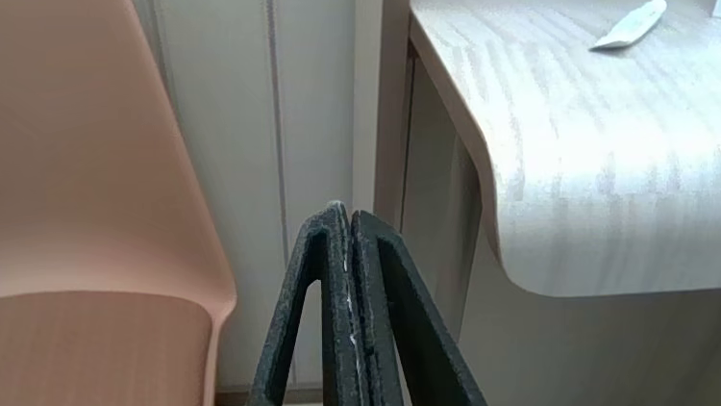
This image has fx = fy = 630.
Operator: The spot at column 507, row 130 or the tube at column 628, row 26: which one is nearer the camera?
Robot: The spot at column 507, row 130 is closest.
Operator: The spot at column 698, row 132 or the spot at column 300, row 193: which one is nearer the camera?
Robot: The spot at column 698, row 132 is closest.
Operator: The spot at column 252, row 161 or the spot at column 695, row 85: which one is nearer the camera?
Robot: The spot at column 695, row 85 is closest.
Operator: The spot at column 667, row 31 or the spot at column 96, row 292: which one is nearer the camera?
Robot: The spot at column 667, row 31 is closest.
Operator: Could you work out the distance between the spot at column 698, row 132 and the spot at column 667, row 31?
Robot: About 0.126 m.
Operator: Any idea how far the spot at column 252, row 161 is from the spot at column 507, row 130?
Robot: Estimated: 0.431 m.
